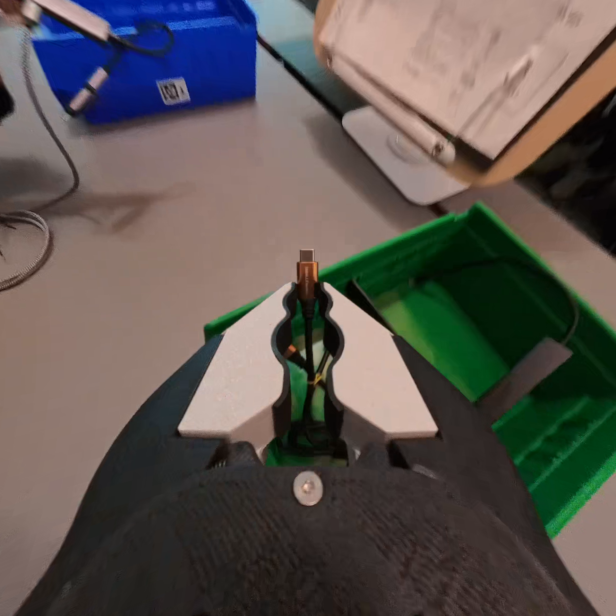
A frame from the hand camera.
### Tell me how far it is between the tilted wooden document stand located at column 483, row 83 and the green plastic bin located at column 550, row 449. Tell me briefly.
Close to 333 mm.

### What depth would a depth sensor at the camera report for the tilted wooden document stand located at column 483, row 83? Tell me briefly.
Maybe 251 mm.

### Where along the depth axis is the green plastic bin located at column 550, row 449, counting from the camera? Tell me briefly.
Estimated at 201 mm.

### Depth to the point at column 525, row 574, please. Tell me briefly.
I'd estimate 40 mm.

